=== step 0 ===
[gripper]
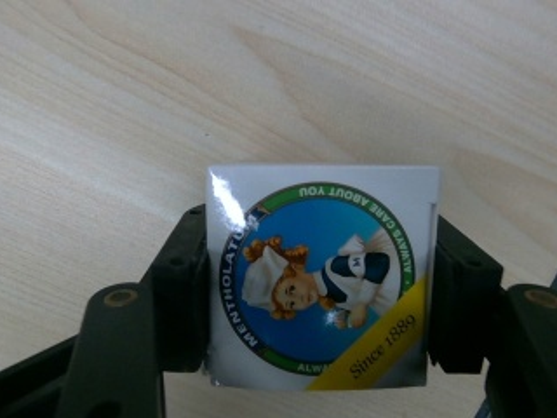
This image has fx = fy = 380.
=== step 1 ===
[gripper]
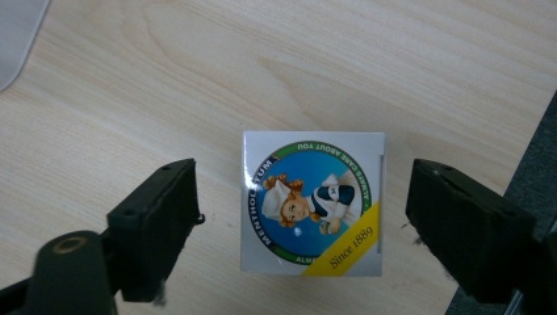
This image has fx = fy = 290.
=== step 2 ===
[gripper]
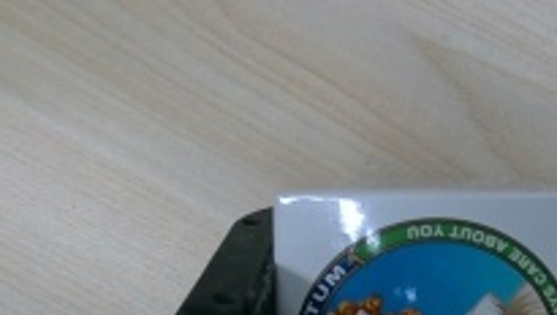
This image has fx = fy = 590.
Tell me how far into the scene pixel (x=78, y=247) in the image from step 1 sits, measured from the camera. 6.2 centimetres.
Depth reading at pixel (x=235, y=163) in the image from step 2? 16.7 centimetres.
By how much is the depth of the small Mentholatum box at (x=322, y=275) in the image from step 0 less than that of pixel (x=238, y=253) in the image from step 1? 7.7 centimetres.
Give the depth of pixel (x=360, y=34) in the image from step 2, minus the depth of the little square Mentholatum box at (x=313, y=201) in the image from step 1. 5.9 centimetres.
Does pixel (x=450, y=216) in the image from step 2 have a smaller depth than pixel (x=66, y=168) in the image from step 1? Yes.
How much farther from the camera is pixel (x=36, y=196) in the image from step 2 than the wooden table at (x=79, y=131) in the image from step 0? 4.6 centimetres.
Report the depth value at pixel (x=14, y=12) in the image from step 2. 18.1 centimetres.
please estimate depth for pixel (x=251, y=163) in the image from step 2 16.7 centimetres.
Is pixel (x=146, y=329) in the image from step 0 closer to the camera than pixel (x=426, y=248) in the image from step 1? Yes.
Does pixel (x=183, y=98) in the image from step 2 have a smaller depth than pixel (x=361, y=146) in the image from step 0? No.
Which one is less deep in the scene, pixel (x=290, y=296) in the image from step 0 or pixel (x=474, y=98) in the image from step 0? Pixel (x=290, y=296) in the image from step 0.
